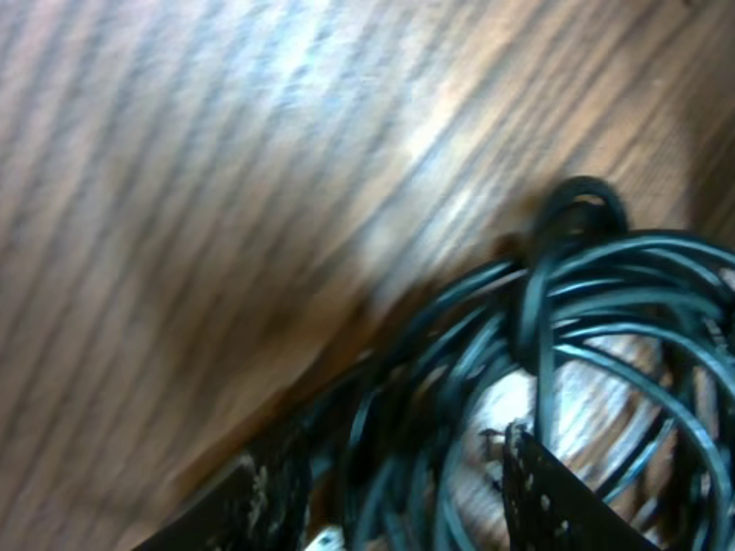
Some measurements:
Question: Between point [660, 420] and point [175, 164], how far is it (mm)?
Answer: 149

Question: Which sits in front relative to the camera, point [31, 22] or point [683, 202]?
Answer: point [31, 22]

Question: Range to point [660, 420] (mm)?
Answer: 141

